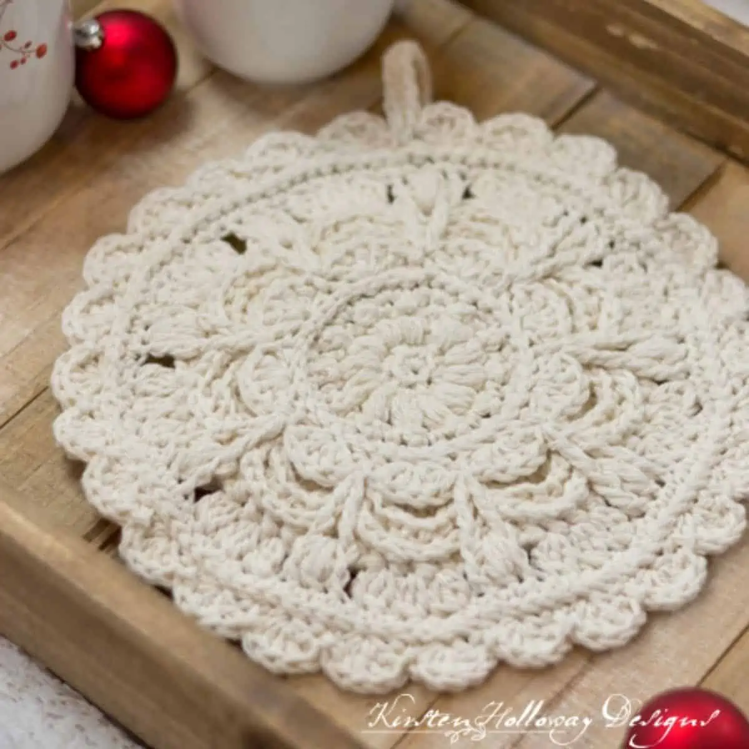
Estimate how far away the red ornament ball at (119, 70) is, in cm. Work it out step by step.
Edge pixels: (125, 8), (125, 119)
True size ≈ 3.9 cm
Apparent size = 119 − 8 = 111 px
Focal length ≈ 2010 px
Depth = focal length × true size ÷ apparent size = 2010 × 3.9 ÷ 111 = 70.6 cm
